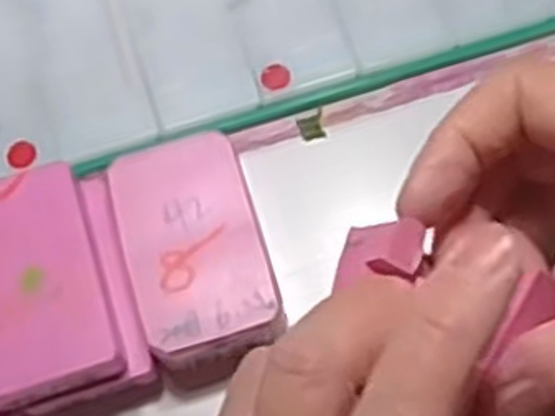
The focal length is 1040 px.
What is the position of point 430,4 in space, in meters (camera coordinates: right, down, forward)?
(0.058, -0.077, 0.388)

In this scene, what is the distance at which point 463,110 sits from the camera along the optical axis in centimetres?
25.2

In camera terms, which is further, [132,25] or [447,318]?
[132,25]

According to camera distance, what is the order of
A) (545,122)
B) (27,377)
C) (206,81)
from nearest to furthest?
(545,122), (27,377), (206,81)

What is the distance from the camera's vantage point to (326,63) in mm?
382

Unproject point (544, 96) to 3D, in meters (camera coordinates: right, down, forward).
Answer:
(0.063, -0.026, 0.243)

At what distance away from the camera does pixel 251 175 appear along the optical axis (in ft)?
1.222

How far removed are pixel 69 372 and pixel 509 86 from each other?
0.162m

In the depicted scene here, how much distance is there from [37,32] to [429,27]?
0.147 m

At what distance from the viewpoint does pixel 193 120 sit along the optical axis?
37.6 centimetres

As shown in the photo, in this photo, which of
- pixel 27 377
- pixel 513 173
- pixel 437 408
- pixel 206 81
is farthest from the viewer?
pixel 206 81

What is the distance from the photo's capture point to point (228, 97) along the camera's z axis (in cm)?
38.0

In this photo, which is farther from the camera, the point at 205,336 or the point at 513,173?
the point at 205,336

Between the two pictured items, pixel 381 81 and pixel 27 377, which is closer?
pixel 27 377

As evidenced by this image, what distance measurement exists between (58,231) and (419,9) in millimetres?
157

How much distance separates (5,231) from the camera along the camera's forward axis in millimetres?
335

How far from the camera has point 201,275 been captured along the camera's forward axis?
33.5 centimetres

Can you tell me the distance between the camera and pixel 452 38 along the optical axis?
15.11 inches

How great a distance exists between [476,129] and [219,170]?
117 mm

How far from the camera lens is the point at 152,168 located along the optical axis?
348 millimetres

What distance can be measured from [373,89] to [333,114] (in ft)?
0.057

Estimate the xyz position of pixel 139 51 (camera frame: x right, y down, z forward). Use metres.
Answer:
(-0.051, -0.058, 0.388)

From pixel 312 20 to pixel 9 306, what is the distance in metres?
0.151
